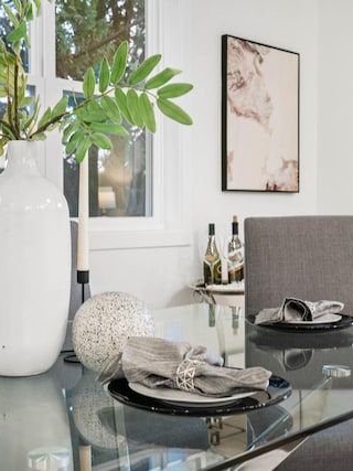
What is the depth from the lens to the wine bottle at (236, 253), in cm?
301.4
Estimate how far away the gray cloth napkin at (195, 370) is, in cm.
90.1
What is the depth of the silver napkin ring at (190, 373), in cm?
87.7
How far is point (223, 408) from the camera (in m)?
0.832
